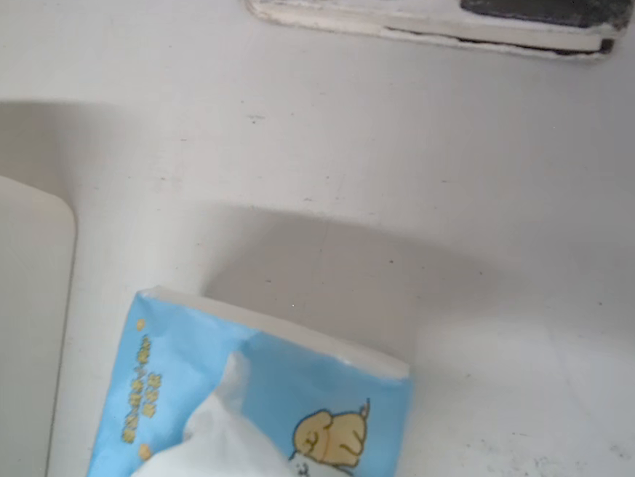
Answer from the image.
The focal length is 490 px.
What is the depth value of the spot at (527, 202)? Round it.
20 centimeters
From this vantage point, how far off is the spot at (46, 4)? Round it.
26 centimeters
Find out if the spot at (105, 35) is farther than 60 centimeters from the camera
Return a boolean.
false
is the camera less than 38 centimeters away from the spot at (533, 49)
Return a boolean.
true
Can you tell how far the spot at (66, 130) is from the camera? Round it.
25 centimeters
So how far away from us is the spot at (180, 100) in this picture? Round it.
24 centimeters
